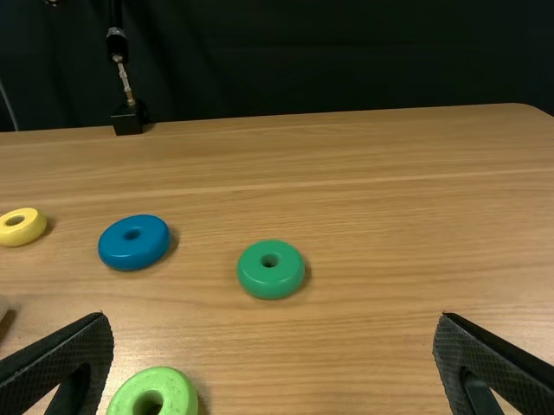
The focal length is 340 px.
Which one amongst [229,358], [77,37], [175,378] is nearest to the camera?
[175,378]

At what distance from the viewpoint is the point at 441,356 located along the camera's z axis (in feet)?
0.30

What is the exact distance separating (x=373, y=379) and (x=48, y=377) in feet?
0.67

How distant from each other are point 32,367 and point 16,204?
44.4 centimetres

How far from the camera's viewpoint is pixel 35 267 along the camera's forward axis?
323 mm

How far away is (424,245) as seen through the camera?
0.32 metres

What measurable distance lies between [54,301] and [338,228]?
10.63 inches

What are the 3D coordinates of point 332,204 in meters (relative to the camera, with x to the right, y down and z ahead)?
(0.069, -0.005, 0.380)

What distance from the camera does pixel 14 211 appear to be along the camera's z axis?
0.37 metres

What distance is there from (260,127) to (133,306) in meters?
0.37

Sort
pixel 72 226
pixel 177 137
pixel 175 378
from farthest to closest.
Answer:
pixel 177 137 → pixel 72 226 → pixel 175 378

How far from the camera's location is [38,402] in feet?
0.72

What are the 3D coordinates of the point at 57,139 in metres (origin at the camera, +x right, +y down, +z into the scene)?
(-0.365, -0.119, 0.568)

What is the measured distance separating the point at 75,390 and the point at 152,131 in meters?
0.55

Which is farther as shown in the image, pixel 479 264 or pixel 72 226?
pixel 72 226

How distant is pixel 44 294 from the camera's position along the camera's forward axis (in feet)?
0.97

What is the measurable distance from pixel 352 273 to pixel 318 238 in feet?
0.18

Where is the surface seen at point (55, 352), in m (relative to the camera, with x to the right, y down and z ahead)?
(-0.047, 0.031, 0.073)

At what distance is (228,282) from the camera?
0.972 feet

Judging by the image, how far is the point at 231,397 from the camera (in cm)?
21.7

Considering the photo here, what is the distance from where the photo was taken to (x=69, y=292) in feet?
0.97

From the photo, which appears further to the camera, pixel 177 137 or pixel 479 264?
pixel 177 137

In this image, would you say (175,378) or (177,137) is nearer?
(175,378)
